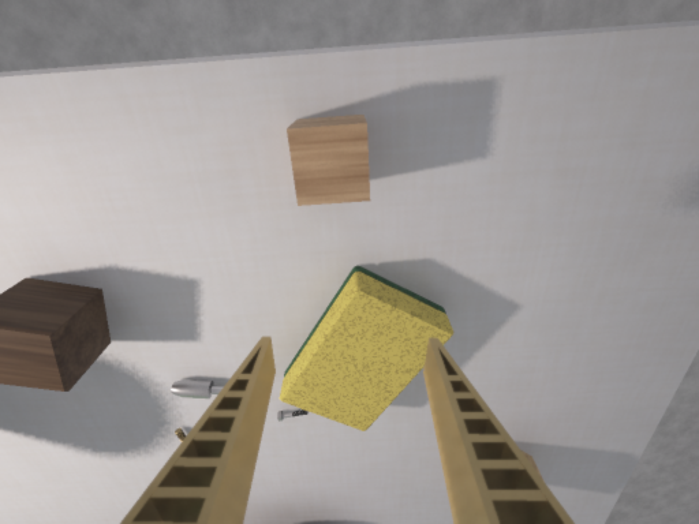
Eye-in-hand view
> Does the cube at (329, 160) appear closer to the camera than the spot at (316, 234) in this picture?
yes
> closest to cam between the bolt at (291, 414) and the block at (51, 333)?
block
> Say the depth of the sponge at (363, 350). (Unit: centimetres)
20
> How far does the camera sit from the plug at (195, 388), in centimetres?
24
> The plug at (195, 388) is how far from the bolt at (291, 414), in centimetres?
7
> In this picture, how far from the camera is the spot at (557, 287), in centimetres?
21
